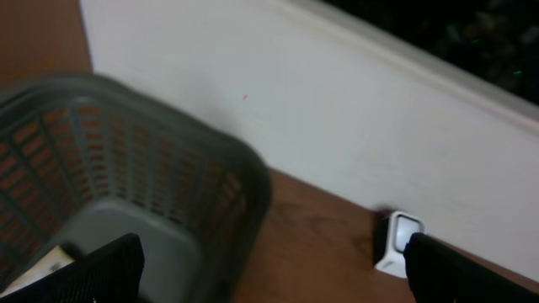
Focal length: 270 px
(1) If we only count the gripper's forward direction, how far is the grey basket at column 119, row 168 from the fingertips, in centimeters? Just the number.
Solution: 28.3
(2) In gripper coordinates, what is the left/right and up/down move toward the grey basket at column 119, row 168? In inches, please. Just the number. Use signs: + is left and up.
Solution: 9.0, -5.1
